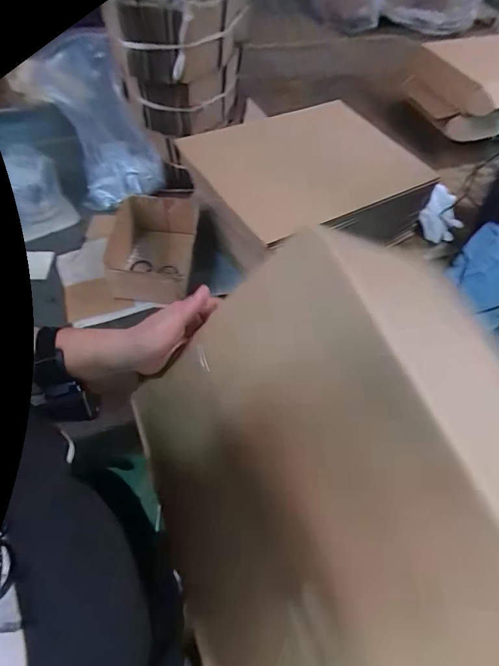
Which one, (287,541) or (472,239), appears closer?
(287,541)

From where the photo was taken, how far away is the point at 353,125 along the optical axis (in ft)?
2.81

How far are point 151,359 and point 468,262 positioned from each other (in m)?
0.79

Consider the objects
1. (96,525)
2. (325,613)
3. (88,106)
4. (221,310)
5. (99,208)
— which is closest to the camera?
(325,613)

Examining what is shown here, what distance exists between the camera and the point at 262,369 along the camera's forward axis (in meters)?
0.38

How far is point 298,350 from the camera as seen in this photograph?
1.183 ft

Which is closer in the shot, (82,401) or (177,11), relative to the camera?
(82,401)

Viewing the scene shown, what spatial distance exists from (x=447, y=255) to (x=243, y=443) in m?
0.76

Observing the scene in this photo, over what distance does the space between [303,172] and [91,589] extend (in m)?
0.91

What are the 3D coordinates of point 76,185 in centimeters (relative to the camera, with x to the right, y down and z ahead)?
(-44.0, -37.7, 97.9)

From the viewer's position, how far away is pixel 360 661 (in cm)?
34.2

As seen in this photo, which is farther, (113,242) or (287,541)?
(113,242)

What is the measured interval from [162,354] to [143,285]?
33.3 centimetres

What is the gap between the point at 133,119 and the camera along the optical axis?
33.95 inches

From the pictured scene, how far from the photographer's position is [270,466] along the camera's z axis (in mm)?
408

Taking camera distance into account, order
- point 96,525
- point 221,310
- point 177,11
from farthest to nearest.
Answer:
point 177,11 → point 221,310 → point 96,525

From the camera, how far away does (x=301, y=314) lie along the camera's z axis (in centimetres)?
55.2

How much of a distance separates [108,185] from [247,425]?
73.1 cm

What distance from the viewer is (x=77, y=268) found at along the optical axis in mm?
799

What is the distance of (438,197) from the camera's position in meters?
0.94

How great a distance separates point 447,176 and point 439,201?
0.16 m

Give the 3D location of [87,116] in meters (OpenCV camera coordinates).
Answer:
(-0.349, -0.467, 0.826)

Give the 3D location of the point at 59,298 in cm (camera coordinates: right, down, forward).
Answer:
(-37.4, -6.7, 75.4)
